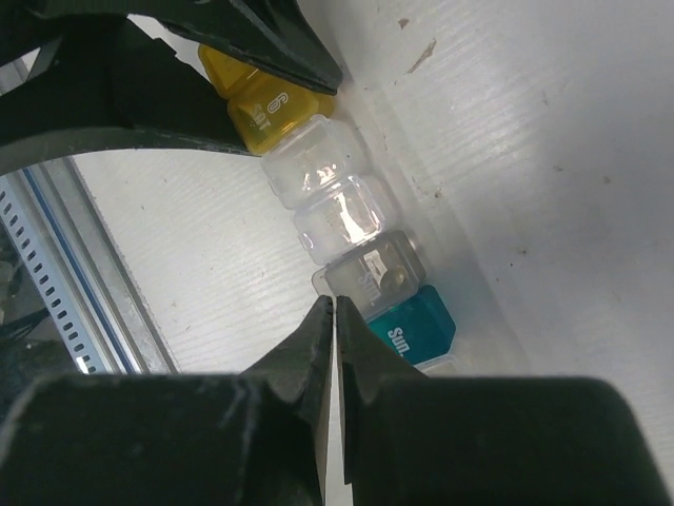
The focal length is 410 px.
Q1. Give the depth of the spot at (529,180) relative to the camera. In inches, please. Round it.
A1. 6 inches

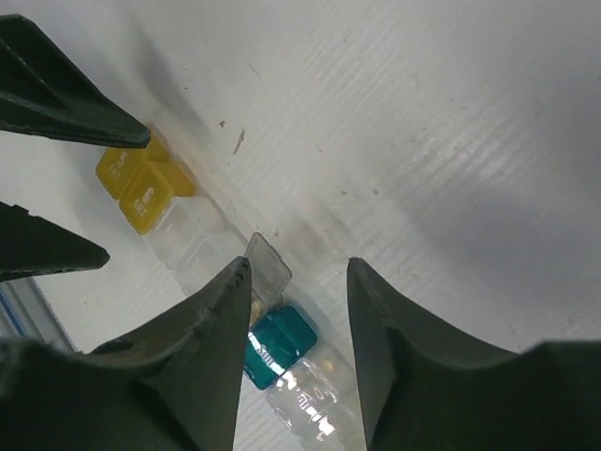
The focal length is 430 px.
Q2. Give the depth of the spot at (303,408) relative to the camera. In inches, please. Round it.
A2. 9 inches

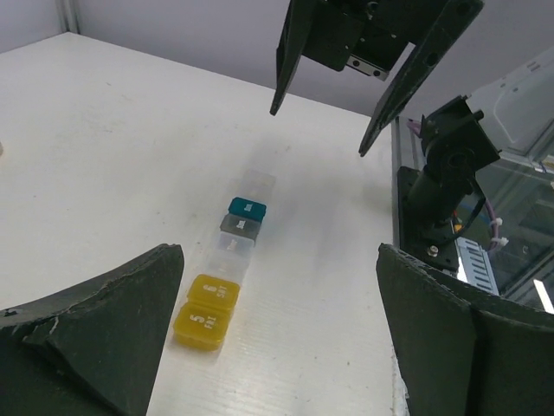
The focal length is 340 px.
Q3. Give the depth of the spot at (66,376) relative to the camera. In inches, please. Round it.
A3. 3 inches

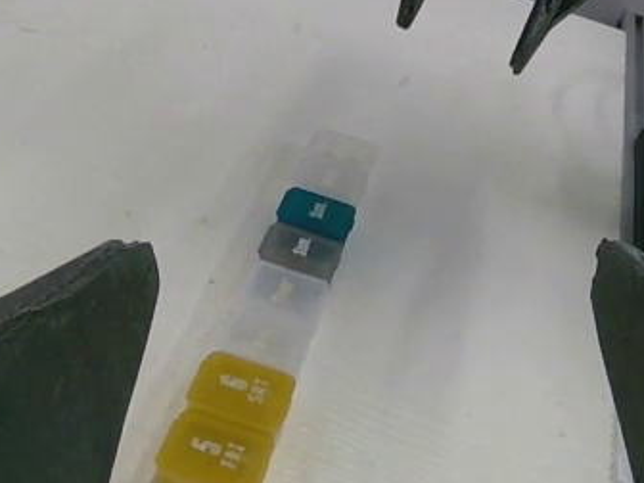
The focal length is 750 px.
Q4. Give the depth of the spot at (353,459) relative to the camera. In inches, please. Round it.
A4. 13 inches

